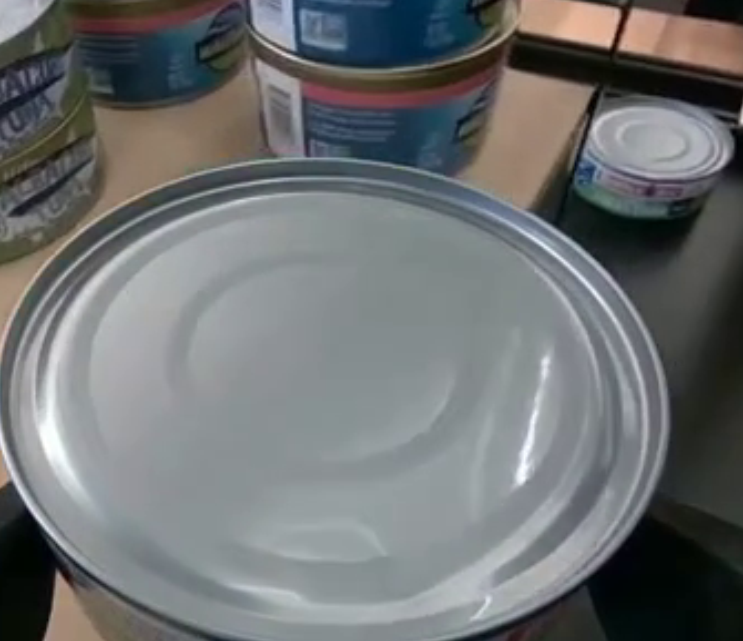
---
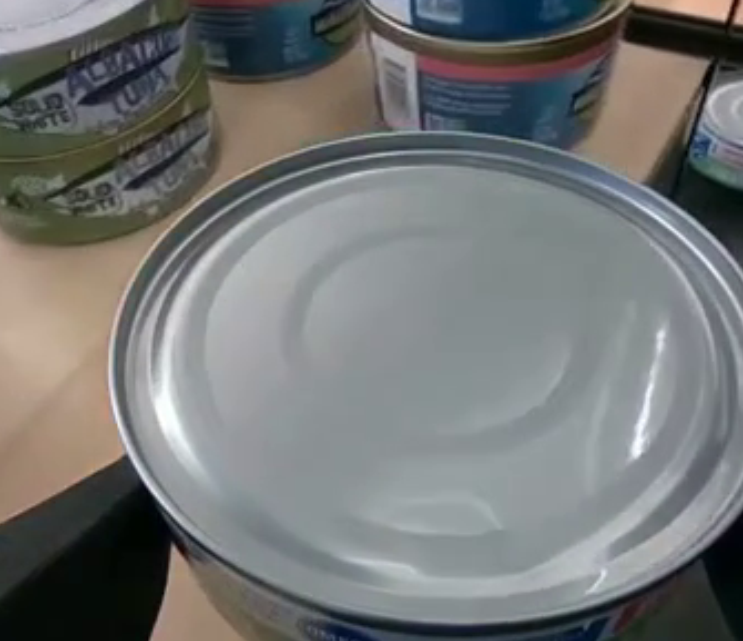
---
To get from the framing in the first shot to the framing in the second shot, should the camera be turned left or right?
Left.
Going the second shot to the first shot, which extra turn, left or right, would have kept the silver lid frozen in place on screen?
Left.
